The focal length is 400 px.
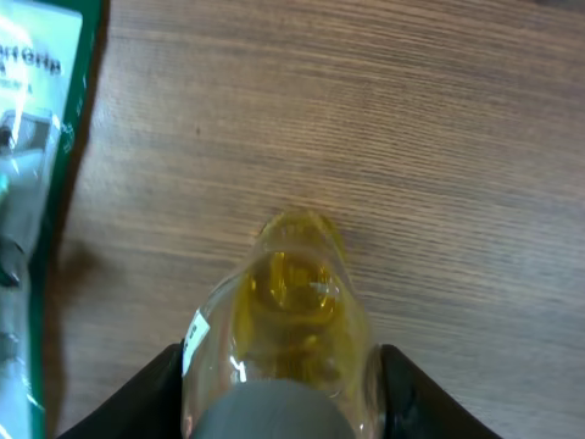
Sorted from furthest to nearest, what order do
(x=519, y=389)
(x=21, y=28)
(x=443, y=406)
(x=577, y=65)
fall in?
(x=519, y=389) > (x=577, y=65) > (x=21, y=28) > (x=443, y=406)

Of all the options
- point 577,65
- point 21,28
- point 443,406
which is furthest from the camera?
point 577,65

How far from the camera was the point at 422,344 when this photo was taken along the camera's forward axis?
0.219 meters

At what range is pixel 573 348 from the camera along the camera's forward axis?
0.224 m

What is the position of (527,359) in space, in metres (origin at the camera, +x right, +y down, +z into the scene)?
(0.132, 0.078, 0.224)

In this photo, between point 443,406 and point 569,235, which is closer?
point 443,406

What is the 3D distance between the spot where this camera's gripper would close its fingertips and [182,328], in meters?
0.132

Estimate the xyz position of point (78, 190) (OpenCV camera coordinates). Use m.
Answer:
(-0.110, -0.015, 0.199)

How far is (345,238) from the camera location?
0.688 feet

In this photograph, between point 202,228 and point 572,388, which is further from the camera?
point 572,388

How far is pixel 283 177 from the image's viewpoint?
8.03 inches

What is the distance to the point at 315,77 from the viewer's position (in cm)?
19.9

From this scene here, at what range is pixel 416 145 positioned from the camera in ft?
0.674

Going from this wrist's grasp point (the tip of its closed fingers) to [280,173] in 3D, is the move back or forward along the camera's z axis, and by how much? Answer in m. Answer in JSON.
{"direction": "forward", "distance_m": 0.109}

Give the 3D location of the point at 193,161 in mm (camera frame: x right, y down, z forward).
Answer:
(-51, -30, 200)

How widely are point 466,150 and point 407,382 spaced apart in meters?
0.164

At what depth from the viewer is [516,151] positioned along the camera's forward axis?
0.209 metres

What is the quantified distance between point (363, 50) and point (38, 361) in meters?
0.229

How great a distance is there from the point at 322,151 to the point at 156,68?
0.304ft

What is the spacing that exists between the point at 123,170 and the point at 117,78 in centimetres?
4.5

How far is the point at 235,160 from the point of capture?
0.202 m

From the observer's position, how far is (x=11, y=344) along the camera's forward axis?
0.622ft

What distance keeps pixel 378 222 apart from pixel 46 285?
0.585 ft

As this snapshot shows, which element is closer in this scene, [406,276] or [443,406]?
[443,406]

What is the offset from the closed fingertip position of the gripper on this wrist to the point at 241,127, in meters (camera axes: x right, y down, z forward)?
(-0.023, -0.081, 0.105)

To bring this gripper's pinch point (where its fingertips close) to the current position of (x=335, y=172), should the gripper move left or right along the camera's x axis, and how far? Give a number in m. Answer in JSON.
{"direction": "right", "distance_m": 0.025}
